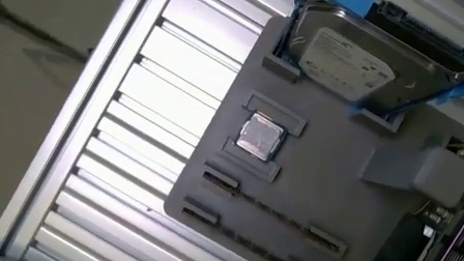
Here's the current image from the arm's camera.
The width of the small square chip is three centimetres.
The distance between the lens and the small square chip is thirty-six centimetres.
